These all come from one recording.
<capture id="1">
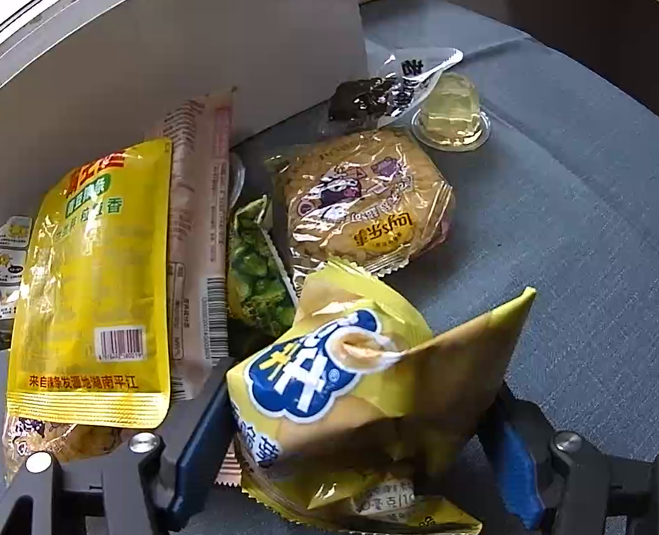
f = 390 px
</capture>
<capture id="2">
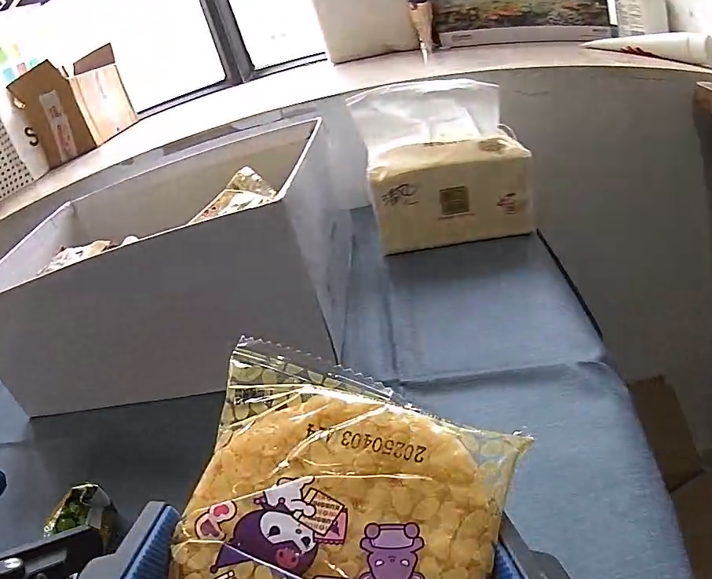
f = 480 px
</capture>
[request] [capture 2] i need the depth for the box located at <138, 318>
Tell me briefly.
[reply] Maybe 0.28 metres.
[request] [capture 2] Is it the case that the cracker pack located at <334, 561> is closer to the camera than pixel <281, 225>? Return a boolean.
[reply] True
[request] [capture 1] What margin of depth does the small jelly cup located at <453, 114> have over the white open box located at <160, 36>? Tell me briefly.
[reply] Just about 0.03 metres.
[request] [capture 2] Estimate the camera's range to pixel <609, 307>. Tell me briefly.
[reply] That's 0.58 metres.
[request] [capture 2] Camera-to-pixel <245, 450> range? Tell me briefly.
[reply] Its depth is about 0.11 metres.
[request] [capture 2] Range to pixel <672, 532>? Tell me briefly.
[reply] It's 0.16 metres away.
